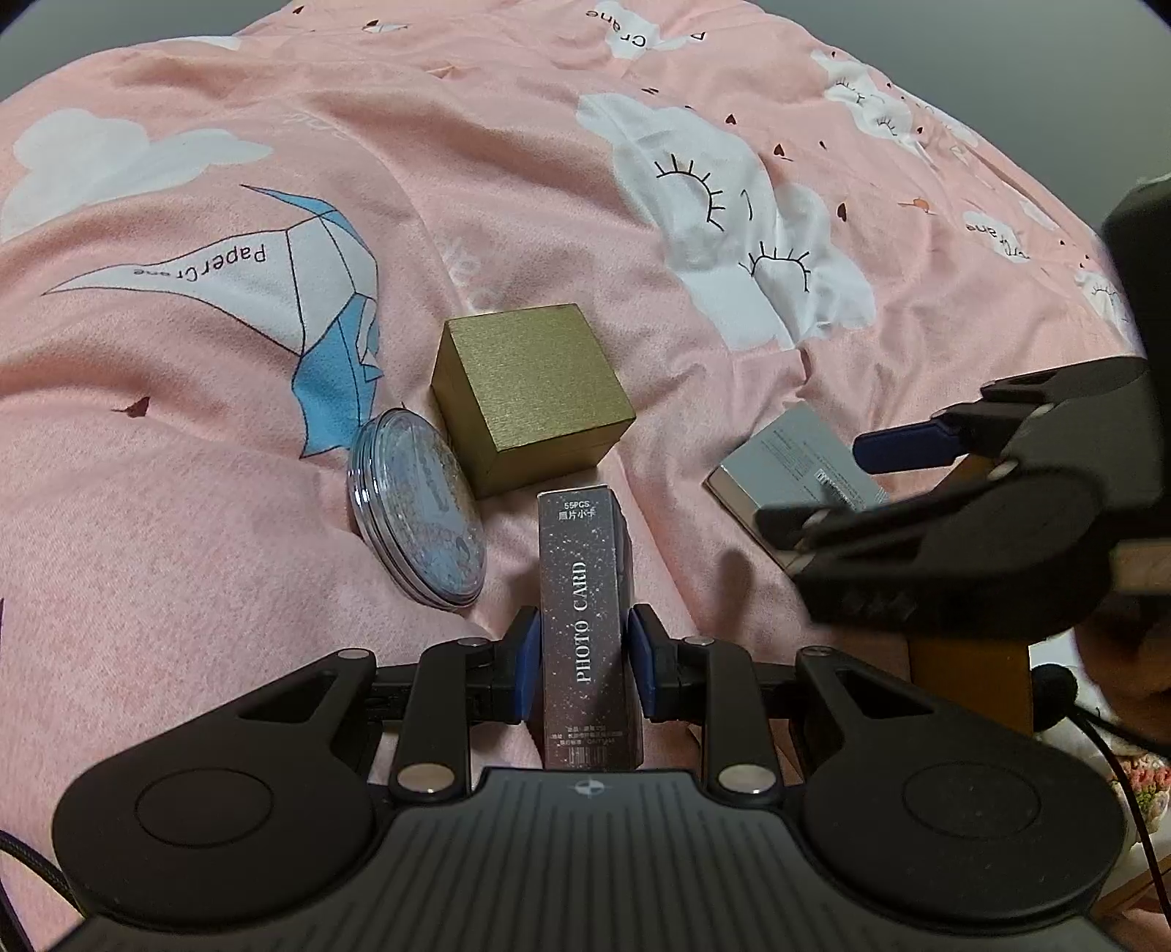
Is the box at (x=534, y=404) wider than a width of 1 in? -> yes
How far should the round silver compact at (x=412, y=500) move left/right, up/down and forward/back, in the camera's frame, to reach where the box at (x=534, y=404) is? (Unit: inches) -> 1.4 right, 1.3 up, 1.1 forward
